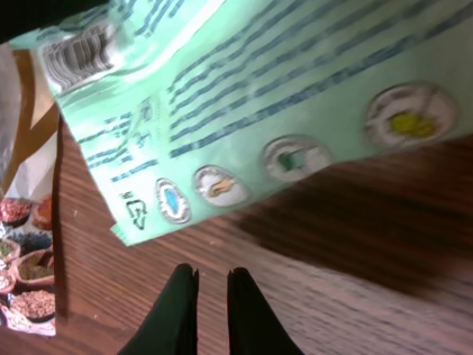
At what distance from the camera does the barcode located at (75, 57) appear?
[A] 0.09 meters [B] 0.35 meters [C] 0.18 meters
[A] 0.09 meters

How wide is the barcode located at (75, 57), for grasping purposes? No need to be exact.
0.01 meters.

